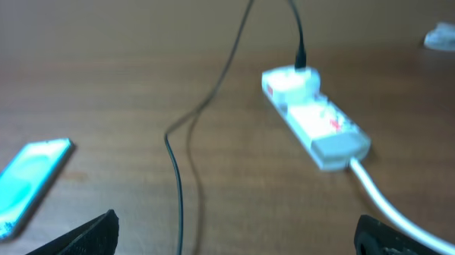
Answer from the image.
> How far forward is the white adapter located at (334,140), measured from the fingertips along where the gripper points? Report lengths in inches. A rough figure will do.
7
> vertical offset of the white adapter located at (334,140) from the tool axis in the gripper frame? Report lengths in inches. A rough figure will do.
2 down
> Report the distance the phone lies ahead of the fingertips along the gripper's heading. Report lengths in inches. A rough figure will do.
7
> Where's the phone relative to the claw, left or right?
left
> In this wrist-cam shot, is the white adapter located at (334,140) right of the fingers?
yep
